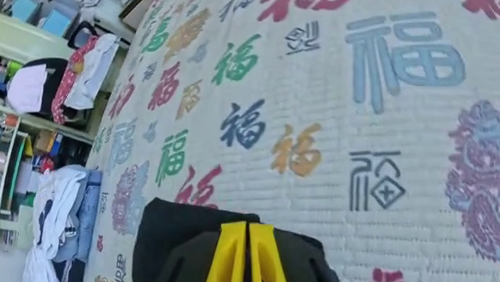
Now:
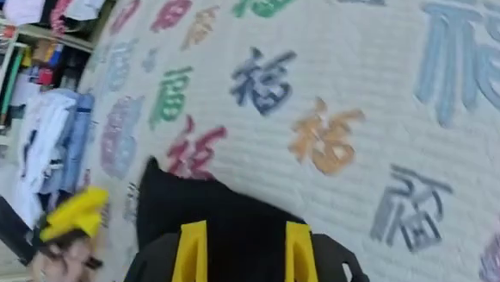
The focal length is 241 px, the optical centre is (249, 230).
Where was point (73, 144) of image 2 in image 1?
[85, 214]
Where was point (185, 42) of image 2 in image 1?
[179, 113]
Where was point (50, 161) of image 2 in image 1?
[64, 229]
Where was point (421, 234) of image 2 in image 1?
[388, 193]
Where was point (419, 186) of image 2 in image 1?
[375, 160]
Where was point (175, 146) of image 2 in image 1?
[181, 192]
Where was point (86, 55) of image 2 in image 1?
[85, 145]
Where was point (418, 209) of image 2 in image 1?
[380, 176]
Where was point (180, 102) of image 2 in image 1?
[181, 158]
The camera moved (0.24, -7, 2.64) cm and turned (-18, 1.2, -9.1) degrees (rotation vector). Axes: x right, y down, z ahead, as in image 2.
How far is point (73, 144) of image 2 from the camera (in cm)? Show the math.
In image 1: (85, 214)
Lens distortion: too large to triangulate
Estimated depth ≈ 47.2 cm
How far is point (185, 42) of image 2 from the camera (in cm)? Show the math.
In image 1: (179, 113)
Lens distortion: too large to triangulate
Estimated depth ≈ 27.7 cm
